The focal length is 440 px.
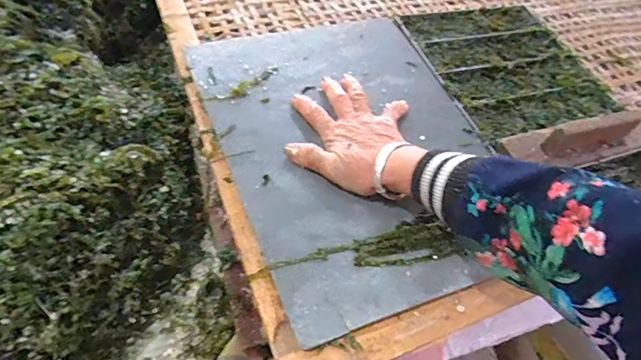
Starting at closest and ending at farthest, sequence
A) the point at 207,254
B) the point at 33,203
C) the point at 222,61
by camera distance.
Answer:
the point at 33,203 < the point at 207,254 < the point at 222,61

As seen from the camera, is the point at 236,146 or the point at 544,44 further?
the point at 544,44

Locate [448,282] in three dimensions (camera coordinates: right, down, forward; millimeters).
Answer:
(115, 92, 385)

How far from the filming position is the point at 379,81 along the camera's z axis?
531 mm

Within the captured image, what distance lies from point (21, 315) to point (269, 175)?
0.240m

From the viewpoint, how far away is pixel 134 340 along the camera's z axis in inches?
16.68

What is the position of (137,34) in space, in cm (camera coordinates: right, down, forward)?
(-26.1, -20.7, 63.8)

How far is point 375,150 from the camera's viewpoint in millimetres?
418

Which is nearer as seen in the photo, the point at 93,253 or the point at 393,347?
the point at 393,347

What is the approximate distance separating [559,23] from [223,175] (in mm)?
664

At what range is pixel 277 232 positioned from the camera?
0.392 meters

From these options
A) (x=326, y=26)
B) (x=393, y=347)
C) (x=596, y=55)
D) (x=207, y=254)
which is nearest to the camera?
(x=393, y=347)

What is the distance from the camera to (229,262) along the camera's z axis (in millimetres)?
428

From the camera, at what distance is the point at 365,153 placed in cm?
41.4

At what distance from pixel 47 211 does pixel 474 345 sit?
0.463 m

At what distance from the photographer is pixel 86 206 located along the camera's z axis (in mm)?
412

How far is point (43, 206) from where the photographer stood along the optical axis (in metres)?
0.395

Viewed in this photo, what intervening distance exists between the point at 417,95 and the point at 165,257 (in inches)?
13.35

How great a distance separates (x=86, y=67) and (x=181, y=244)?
22.4 centimetres

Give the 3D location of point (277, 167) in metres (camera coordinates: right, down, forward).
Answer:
(-0.042, -0.012, 0.434)

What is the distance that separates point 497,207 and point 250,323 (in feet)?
0.781

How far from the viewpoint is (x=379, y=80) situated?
53.1 cm

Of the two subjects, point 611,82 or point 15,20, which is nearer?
point 15,20
